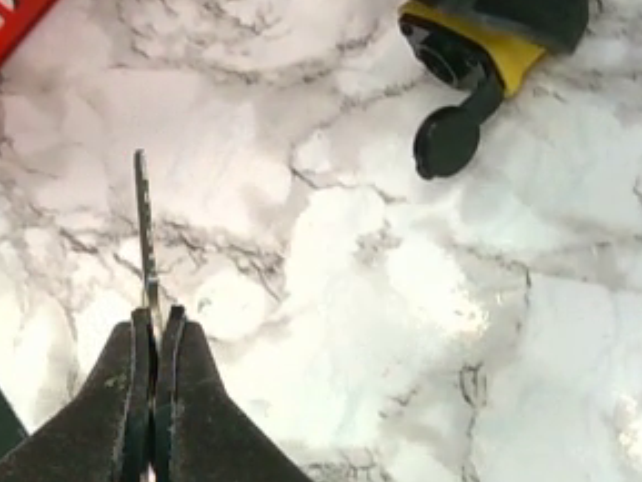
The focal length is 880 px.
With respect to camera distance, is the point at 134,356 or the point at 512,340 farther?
the point at 512,340

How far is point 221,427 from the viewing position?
0.314ft

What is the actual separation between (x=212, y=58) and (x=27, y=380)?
0.16m

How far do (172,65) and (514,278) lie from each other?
0.676 ft

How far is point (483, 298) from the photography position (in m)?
0.27

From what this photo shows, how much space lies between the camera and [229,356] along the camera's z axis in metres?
0.31

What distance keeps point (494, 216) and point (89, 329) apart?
167mm

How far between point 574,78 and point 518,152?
0.03 m

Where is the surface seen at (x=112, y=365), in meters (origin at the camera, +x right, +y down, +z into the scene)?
(-0.029, 0.017, 0.118)

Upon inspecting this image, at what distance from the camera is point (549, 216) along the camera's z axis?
0.28m

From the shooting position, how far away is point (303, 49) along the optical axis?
14.35 inches

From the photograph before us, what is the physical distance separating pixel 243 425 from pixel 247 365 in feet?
0.68

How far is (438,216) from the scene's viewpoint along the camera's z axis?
0.29 meters

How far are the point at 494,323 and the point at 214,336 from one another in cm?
10.2

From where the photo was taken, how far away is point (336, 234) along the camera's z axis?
0.31 m

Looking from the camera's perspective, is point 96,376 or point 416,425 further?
point 416,425

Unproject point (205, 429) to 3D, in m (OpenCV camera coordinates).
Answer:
(-0.013, 0.021, 0.095)

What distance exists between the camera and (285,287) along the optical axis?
0.31 m

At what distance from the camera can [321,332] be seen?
29.5 centimetres

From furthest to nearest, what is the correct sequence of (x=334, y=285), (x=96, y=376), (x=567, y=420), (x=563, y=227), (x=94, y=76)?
(x=94, y=76), (x=334, y=285), (x=563, y=227), (x=567, y=420), (x=96, y=376)

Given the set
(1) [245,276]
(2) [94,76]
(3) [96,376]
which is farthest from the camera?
(2) [94,76]

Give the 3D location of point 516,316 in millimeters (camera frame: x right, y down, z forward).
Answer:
(56, 22, 266)

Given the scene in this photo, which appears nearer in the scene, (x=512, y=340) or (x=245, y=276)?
(x=512, y=340)
